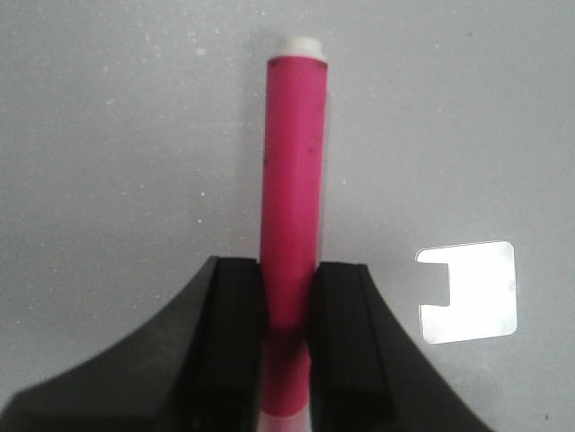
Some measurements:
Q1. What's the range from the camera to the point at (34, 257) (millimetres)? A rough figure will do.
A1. 125 mm

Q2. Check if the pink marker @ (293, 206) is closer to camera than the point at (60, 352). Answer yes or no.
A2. Yes

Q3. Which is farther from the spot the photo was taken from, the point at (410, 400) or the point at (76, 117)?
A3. The point at (76, 117)

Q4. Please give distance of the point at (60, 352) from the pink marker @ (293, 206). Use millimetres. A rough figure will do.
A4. 82 mm

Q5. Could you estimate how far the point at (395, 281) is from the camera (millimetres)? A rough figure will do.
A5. 132 mm

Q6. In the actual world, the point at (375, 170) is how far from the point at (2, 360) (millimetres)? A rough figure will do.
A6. 121 mm

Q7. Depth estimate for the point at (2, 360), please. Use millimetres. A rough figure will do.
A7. 127 mm

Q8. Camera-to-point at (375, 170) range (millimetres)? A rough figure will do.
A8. 128 mm

